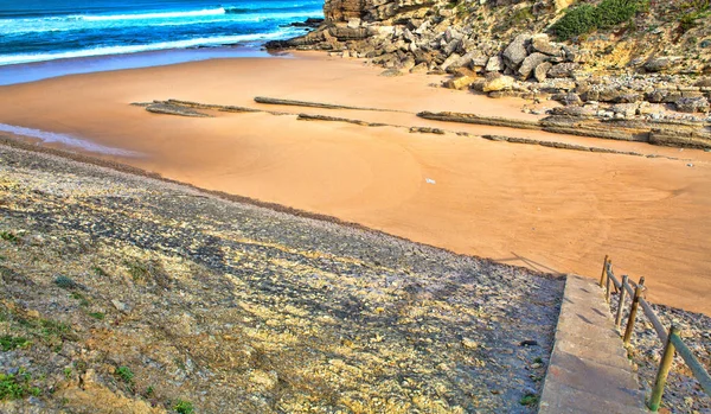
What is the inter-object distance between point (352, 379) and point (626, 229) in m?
8.81

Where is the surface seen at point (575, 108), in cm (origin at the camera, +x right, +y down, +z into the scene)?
(821, -367, 1942)

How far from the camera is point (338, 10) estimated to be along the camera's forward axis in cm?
4109

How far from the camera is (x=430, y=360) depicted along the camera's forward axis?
5.63 meters

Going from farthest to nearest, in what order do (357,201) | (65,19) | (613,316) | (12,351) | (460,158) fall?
(65,19), (460,158), (357,201), (613,316), (12,351)

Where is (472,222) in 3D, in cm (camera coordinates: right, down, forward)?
(264, 35, 1178)

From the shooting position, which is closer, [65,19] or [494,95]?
[494,95]

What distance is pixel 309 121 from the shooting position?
64.4 ft

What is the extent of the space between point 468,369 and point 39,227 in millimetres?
6257

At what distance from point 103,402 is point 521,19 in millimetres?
31543

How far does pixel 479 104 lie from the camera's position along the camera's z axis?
21984mm

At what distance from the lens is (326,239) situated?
378 inches

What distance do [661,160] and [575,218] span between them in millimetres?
5242

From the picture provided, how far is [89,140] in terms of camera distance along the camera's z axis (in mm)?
17297

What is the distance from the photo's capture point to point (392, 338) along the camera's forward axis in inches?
236

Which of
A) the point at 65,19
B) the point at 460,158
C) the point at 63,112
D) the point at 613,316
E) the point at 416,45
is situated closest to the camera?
the point at 613,316

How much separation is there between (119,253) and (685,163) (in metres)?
15.0

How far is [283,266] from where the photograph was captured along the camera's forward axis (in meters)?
7.90

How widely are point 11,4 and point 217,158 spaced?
69.1 m

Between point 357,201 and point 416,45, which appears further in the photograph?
point 416,45

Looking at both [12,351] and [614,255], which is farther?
[614,255]

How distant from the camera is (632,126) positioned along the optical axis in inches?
680

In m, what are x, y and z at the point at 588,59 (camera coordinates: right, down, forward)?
(11.22, -7.08, 25.06)
